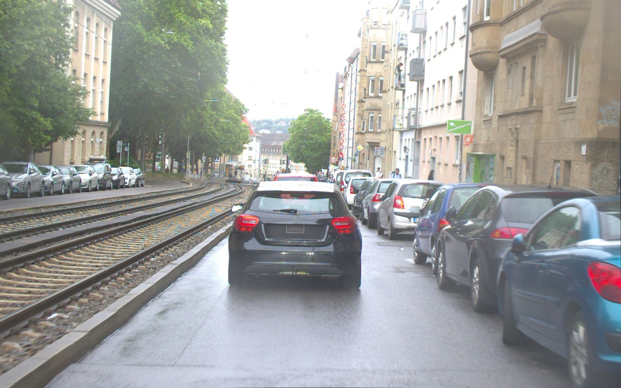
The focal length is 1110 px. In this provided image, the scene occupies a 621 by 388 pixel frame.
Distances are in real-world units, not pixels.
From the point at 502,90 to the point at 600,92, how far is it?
14978 millimetres

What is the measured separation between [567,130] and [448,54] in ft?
90.3

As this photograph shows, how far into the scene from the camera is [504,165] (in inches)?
1443

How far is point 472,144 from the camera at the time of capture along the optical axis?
150 feet

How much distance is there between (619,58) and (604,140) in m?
1.84

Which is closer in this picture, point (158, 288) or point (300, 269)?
point (158, 288)

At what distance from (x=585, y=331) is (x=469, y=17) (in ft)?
138

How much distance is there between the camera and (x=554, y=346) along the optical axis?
28.1 feet

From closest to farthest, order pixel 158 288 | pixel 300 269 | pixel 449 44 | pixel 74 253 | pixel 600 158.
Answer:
1. pixel 158 288
2. pixel 300 269
3. pixel 74 253
4. pixel 600 158
5. pixel 449 44

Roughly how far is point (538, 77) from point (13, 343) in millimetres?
25424

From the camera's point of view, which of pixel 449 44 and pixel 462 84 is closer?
pixel 462 84

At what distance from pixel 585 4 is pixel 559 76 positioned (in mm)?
4160

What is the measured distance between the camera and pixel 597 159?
25.3 meters

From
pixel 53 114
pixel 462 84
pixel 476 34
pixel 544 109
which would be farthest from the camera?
pixel 53 114

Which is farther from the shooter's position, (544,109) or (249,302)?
(544,109)

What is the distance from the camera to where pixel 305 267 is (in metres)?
13.8

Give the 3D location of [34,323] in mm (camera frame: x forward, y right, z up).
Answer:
(10507, -2598, -1260)

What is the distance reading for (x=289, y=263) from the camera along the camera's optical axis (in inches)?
548

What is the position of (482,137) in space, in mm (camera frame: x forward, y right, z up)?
(45677, 7167, 2156)

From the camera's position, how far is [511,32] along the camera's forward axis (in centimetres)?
3793

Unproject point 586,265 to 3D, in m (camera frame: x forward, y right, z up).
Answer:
(7.65, 1.92, -0.52)

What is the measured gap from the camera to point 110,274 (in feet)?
54.0

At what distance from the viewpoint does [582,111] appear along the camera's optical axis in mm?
27108
